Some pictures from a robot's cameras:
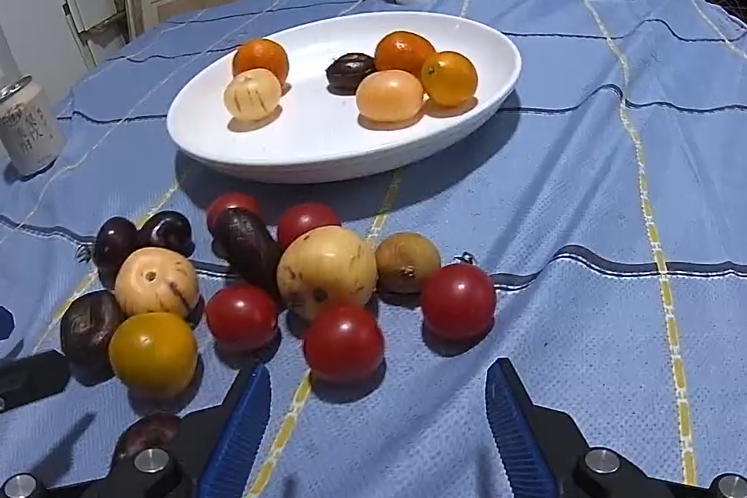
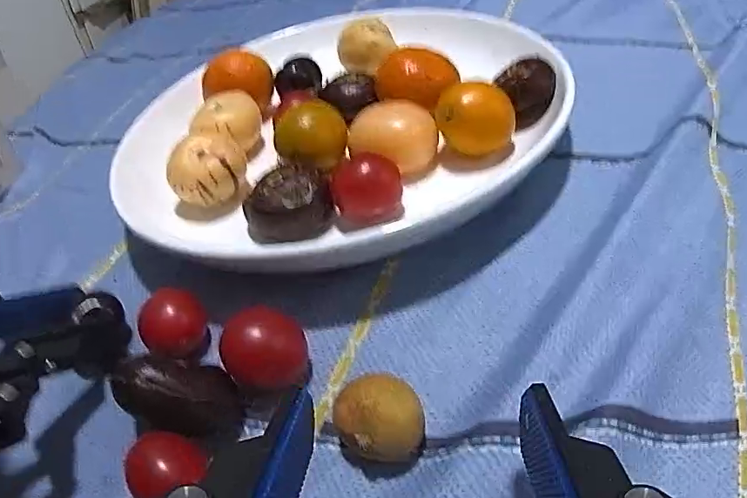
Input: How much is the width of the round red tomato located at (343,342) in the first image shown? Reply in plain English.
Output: 3.0 centimeters or so.
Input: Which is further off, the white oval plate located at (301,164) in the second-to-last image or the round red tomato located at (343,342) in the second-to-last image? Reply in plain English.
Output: Looks like the white oval plate.
